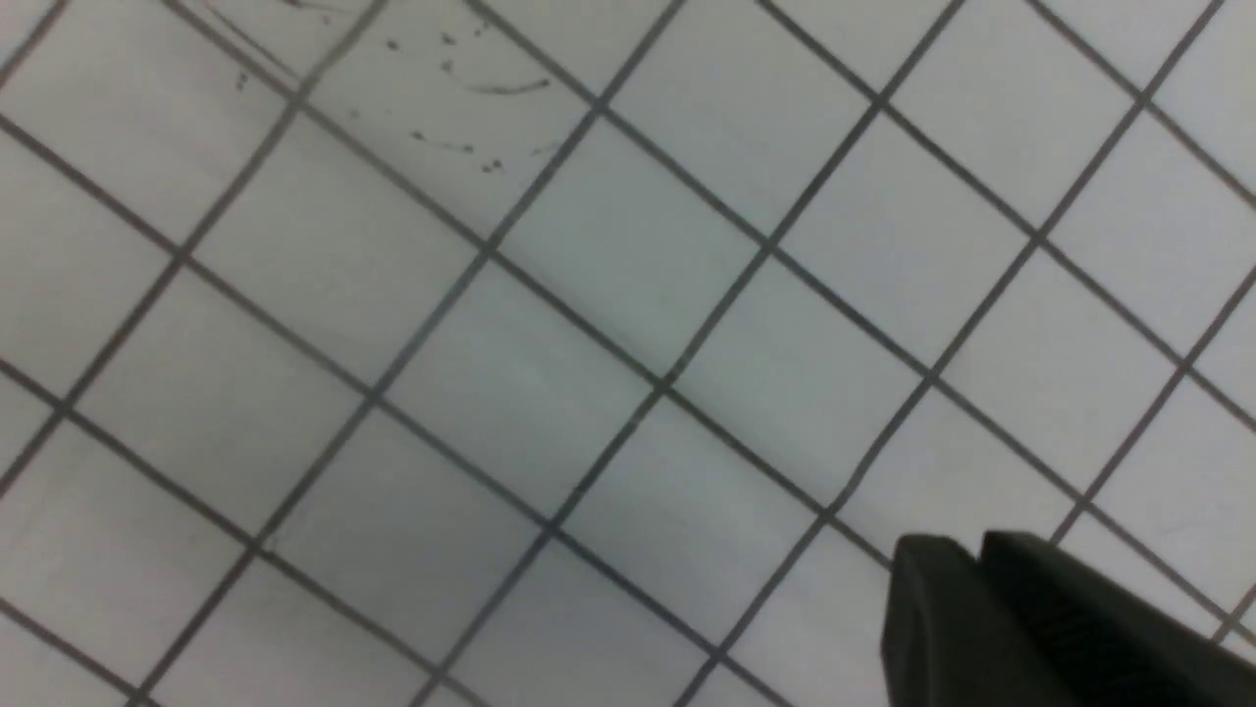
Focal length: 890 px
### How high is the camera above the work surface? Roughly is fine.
It's 8 inches up.

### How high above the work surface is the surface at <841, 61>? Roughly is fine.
It's 0 inches up.

